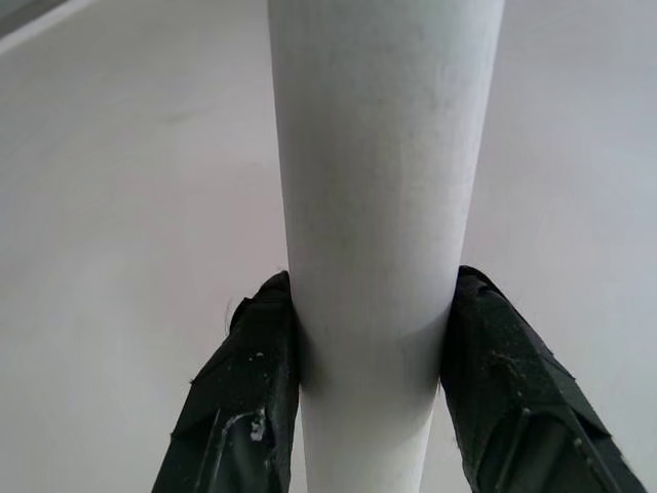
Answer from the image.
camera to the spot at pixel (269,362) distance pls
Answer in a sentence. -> I'd say 6.6 cm.
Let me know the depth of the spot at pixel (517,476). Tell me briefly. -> 6.2 cm, roughly.
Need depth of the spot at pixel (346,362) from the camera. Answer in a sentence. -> The depth is 7.7 cm.
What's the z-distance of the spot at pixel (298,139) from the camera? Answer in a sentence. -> The spot at pixel (298,139) sits about 6.3 cm away.
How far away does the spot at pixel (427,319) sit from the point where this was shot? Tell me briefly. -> Close to 7.4 cm.
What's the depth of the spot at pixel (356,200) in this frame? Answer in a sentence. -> The spot at pixel (356,200) sits about 6.2 cm away.
